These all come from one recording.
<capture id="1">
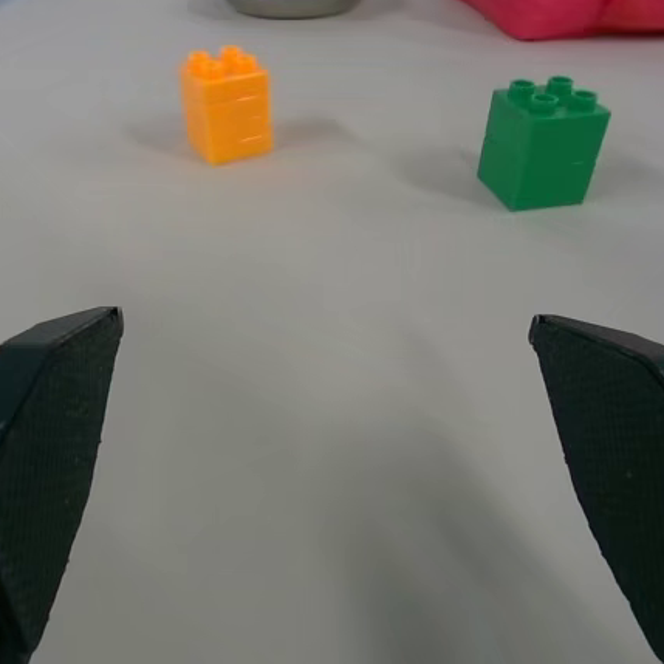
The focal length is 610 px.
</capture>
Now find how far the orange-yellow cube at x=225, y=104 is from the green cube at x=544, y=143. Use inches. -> 5.2
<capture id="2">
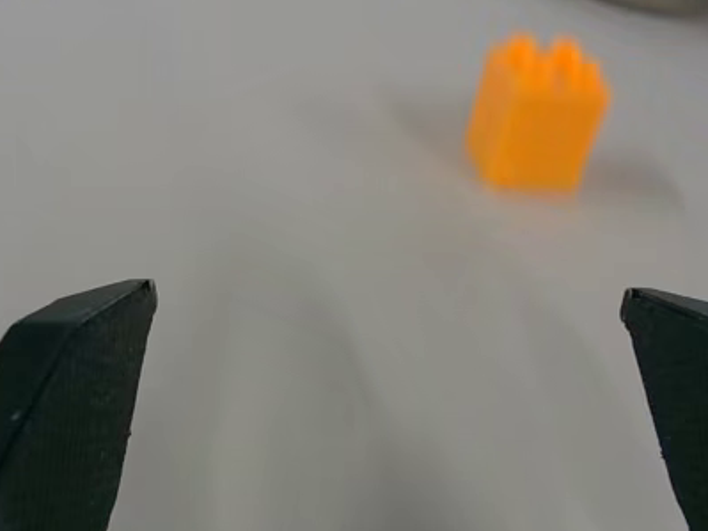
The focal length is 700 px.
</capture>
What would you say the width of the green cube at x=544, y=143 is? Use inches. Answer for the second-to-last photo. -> 1.7
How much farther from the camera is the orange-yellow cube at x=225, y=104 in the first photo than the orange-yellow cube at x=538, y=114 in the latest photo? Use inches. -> 1.6
